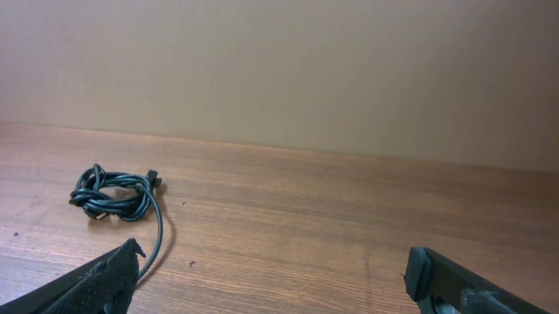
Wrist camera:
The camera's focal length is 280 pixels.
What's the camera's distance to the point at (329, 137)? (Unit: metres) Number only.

0.621

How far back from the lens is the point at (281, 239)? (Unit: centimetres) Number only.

37.1

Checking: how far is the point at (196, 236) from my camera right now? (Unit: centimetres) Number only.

37.0

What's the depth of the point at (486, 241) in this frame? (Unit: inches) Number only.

15.0

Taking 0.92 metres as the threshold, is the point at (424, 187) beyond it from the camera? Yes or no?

No

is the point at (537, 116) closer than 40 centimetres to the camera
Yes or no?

No

